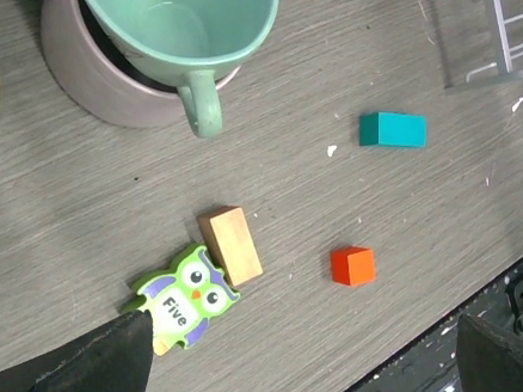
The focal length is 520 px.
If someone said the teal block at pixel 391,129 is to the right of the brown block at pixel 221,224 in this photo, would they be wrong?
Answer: no
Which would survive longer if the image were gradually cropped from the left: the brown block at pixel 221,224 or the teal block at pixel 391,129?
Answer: the teal block
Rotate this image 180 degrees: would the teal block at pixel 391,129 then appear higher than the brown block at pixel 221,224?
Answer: no
